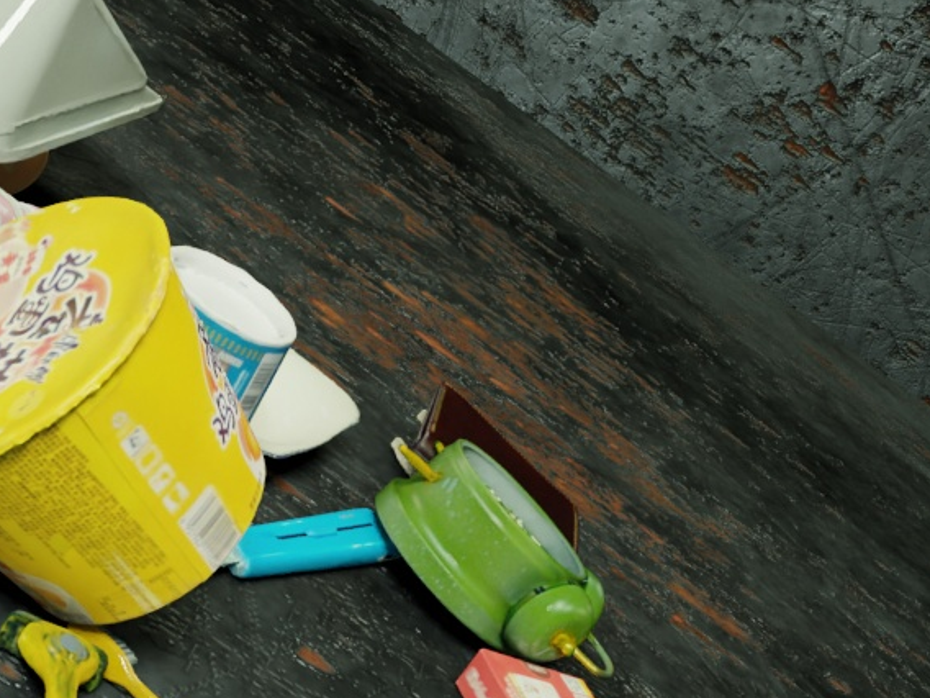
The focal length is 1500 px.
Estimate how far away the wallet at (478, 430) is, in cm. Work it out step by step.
Endpoints: (424, 411), (578, 534)
Real size ≈ 11.9 cm
Size in pixels = √((578 - 424)² + (534 - 411)²) = 197 px
Distance = focal length × real size / size in pixels = 1500 × 11.9 / 197 = 90.6 cm
